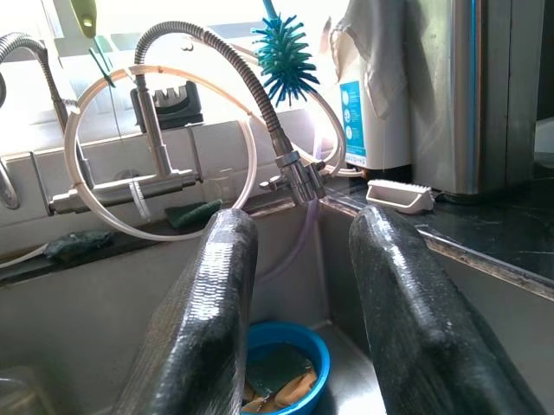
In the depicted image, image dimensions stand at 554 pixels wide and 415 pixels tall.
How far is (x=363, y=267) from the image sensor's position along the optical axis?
9.0cm

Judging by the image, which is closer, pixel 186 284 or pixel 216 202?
pixel 186 284

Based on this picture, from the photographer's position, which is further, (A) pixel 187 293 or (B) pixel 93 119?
(B) pixel 93 119

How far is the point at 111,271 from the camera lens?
43.7 cm

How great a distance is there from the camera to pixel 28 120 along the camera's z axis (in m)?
0.426

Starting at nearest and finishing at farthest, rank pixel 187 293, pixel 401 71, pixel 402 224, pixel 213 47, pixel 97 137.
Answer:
1. pixel 187 293
2. pixel 402 224
3. pixel 213 47
4. pixel 401 71
5. pixel 97 137

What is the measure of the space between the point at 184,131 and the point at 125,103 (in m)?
0.082

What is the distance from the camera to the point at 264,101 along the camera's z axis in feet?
1.089

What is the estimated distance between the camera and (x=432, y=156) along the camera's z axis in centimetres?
39.6

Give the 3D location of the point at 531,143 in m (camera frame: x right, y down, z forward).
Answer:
(0.268, -0.074, 0.364)

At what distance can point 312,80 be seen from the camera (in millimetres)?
348

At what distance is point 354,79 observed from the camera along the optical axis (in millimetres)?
450

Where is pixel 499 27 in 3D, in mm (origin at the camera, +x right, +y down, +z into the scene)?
(211, -178, 327)

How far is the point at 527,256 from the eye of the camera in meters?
0.262

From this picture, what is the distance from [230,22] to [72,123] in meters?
0.274

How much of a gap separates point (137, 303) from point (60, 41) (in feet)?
1.083

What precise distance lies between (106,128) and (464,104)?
1.435ft

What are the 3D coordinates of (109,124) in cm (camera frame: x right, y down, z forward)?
(-23.0, -11.8, 46.1)

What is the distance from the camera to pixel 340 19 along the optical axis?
1.346 feet

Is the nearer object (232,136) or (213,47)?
(213,47)

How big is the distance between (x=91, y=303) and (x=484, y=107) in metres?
0.509

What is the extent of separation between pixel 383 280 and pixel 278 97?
0.997ft

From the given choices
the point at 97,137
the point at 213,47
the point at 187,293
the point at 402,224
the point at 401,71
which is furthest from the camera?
the point at 97,137
